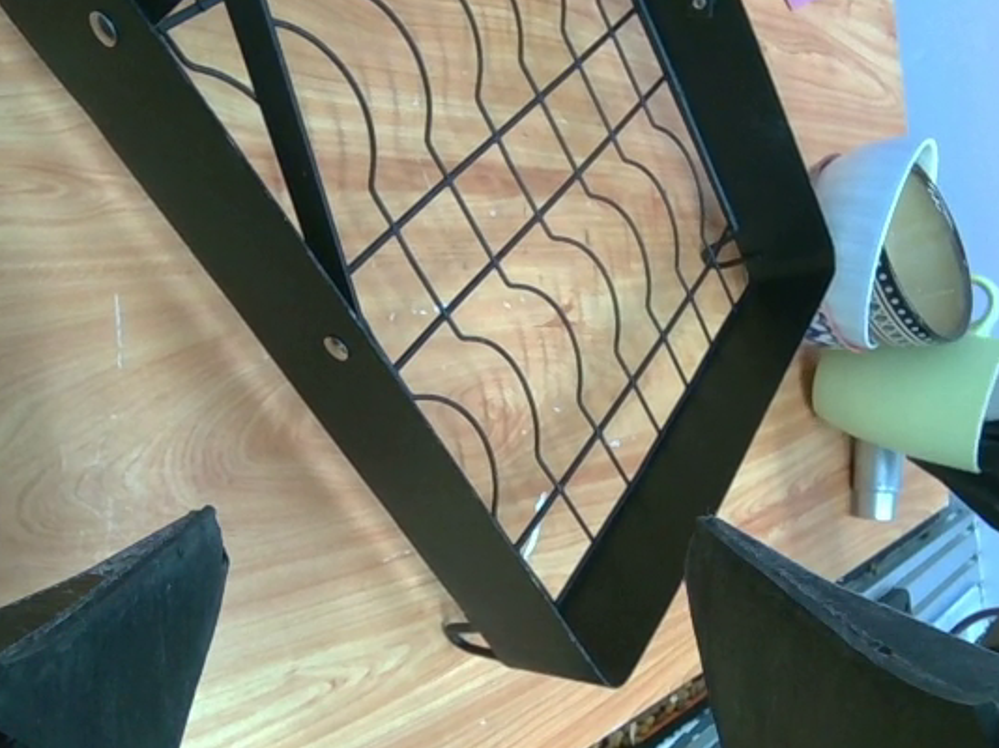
> With x growing to the right, is centre_x minus the pale-green mug's x less than zero?
yes
> To slip past the pale-green mug without contact, should the gripper travel along the right or left part of the frame?
left
